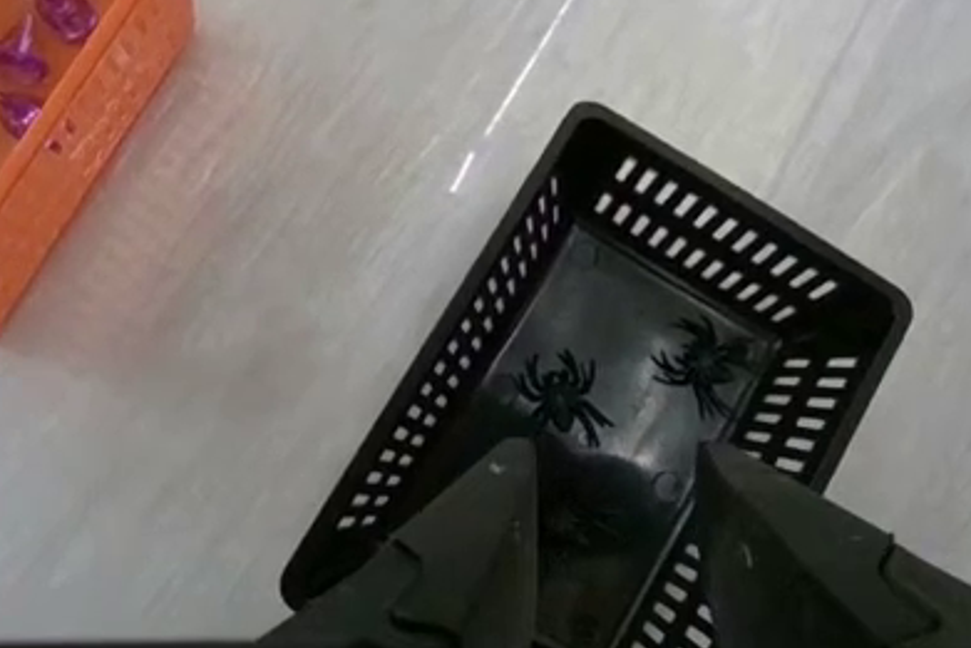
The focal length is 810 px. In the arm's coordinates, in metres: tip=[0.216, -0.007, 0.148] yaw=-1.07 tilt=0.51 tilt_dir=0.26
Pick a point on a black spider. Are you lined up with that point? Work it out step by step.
Black spider: at (557, 388)
Going straight down, the gripper lands at: (517, 465)
Error right in the picture ≈ 0.013 m
Error up in the picture ≈ 0.024 m
Picture right, in the arm's axes = (cos(yaw), sin(yaw)) = (cos(-1.07), sin(-1.07)) = (0.480, -0.877)
Picture up, in the arm's axes = (-sin(yaw), cos(yaw)) = (0.877, 0.480)
Move = error right × picture right + error up × picture up = 0.013 × (0.480, -0.877) + 0.024 × (0.877, 0.480) = (0.027, 0.000) m
Target = tip + move = (0.216, -0.007) + (0.027, 0.000) = (0.243, -0.007) m
Distance to move = √(0.027² + 0.000²) = 0.027 m
Lined up (within 0.02 m)? 0.027 ≥ 0.02, so no
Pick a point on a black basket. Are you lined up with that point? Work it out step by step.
Black basket: at (641, 256)
Going straight down, the gripper lands at: (517, 465)
Error right in the picture ≈ 0.041 m
Error up in the picture ≈ 0.068 m
Picture right, in the arm's axes = (cos(yaw), sin(yaw)) = (cos(-1.07), sin(-1.07)) = (0.480, -0.877)
Picture up, in the arm's axes = (-sin(yaw), cos(yaw)) = (0.877, 0.480)
Move = error right × picture right + error up × picture up = 0.041 × (0.480, -0.877) + 0.068 × (0.877, 0.480) = (0.079, -0.003) m
Target = tip + move = (0.216, -0.007) + (0.079, -0.003) = (0.295, -0.010) m
Distance to move = √(0.079² + (-0.003)²) = 0.079 m
Lined up (within 0.02 m)? 0.079 ≥ 0.02, so no
